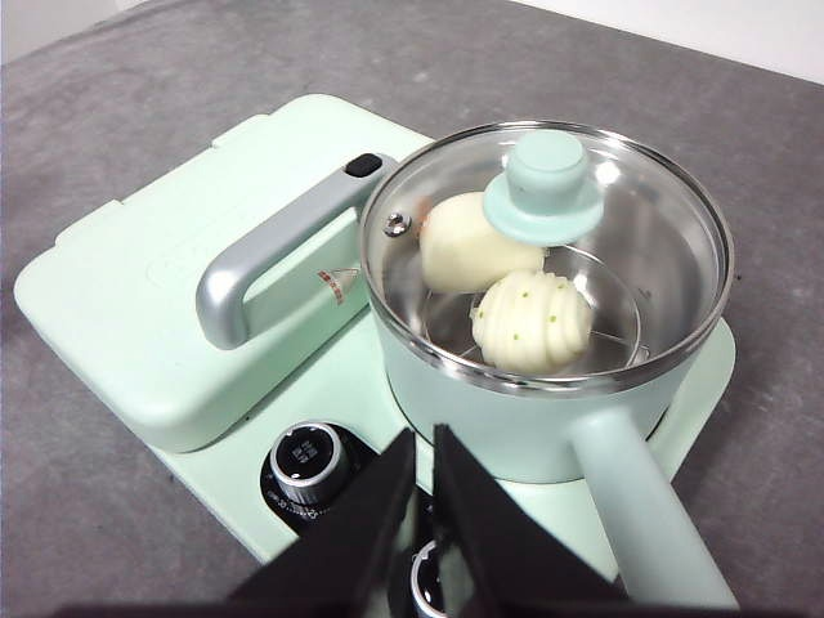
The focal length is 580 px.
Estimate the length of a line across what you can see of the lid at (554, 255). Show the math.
Physical span: about 15.4 cm
Endpoints: (362, 255), (731, 255)
Span in the image = 731 - 362 = 369 px
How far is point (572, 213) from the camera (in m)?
0.23
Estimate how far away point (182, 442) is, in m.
0.28
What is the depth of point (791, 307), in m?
0.40
